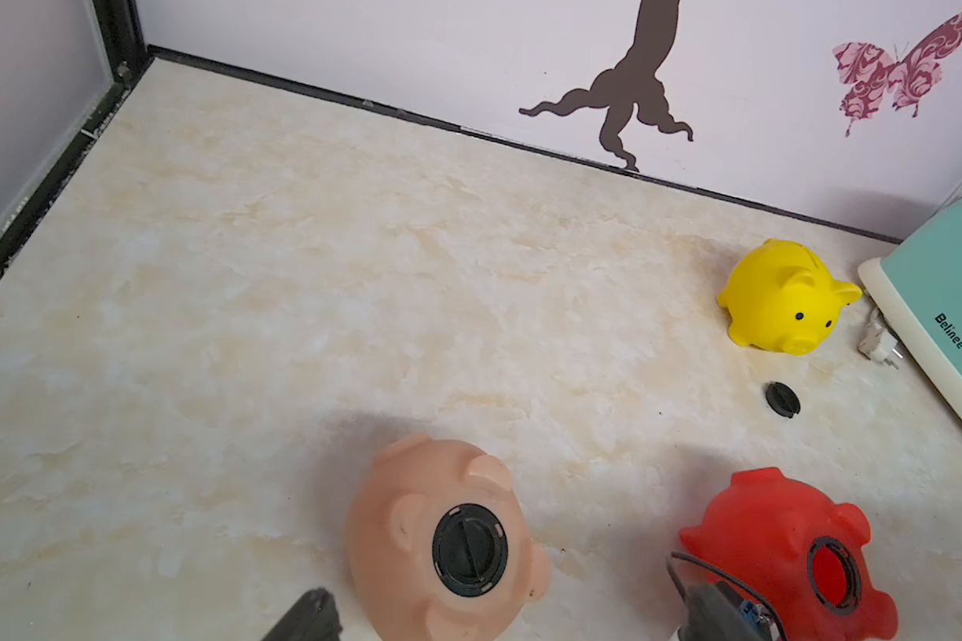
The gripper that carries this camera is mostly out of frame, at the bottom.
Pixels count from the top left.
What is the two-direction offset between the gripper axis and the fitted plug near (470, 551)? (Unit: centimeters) Left: 1.8 centimeters, down: 14.4 centimeters
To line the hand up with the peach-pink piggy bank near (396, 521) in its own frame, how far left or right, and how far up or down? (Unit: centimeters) Left: 5.3 centimeters, down: 11.6 centimeters
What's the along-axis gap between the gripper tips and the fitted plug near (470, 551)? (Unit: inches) Approx. 5.5 inches
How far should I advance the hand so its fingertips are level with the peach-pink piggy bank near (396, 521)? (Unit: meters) Approx. 0.132 meters
